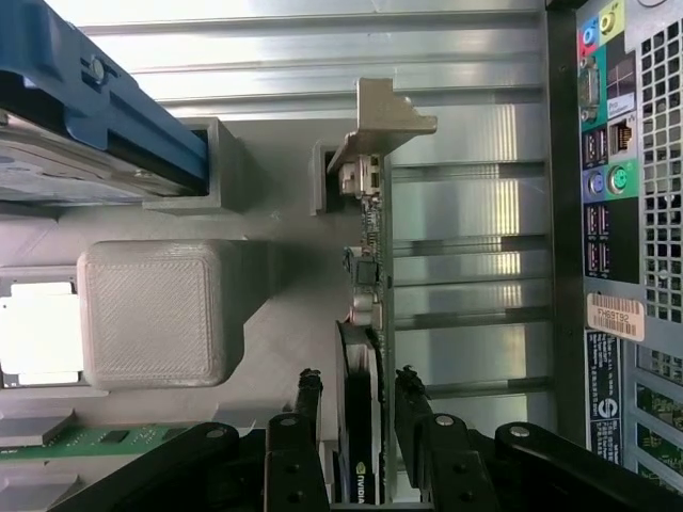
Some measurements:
how far away is the point at [33, 444] from the camera in this shot
[centimetres] Leave out the unit. 19.4
how far the point at [86, 272] from the gpu @ [363, 320]
[centimetres] Leave out the unit. 9.4
